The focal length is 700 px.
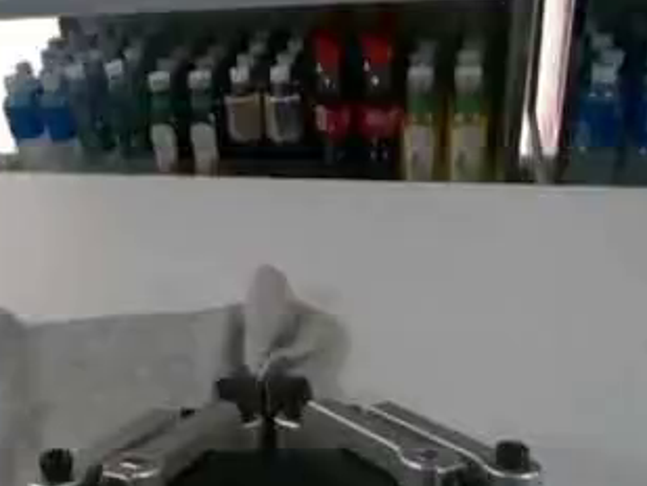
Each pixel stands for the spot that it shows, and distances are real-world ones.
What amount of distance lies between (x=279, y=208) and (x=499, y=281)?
10.7 centimetres

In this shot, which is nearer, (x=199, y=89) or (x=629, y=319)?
(x=629, y=319)

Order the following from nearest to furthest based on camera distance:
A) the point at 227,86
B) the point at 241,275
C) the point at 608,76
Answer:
the point at 241,275 < the point at 608,76 < the point at 227,86

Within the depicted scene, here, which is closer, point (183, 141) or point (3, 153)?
point (183, 141)

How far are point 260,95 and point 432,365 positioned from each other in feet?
3.055

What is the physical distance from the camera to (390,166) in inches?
45.02

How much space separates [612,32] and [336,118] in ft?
1.483

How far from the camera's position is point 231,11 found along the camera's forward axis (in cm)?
126.0

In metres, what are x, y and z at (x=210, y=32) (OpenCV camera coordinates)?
(-0.213, -0.392, 1.278)

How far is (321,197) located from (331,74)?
77.9cm

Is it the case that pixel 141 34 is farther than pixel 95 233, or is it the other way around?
pixel 141 34

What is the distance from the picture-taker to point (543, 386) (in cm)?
22.2

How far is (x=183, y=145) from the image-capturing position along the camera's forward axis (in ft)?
3.909

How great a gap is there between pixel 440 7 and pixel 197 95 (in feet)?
1.407

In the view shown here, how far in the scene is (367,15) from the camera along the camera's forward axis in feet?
3.833

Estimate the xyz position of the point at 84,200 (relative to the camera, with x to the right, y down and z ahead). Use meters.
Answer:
(-0.122, -0.022, 0.342)

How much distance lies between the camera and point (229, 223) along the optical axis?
0.314 metres

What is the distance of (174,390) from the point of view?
22.2 cm

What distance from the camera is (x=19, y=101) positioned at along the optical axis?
1.205 m

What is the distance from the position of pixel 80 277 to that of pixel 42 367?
0.053 meters

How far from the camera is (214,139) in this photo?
1168 mm

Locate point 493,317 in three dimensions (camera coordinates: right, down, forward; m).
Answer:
(0.058, 0.026, 0.250)

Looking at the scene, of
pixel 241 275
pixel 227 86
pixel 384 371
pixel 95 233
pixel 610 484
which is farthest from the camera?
pixel 227 86
